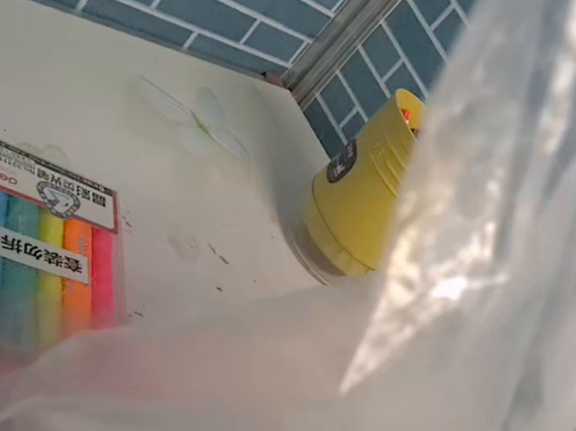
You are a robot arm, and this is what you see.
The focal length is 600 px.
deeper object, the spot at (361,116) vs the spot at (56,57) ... The spot at (361,116)
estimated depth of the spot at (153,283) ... 0.434 metres
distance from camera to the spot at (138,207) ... 0.475 metres
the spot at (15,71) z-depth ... 0.481 metres
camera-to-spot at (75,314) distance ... 0.362 metres
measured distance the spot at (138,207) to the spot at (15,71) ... 0.114 metres
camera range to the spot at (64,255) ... 0.380 metres
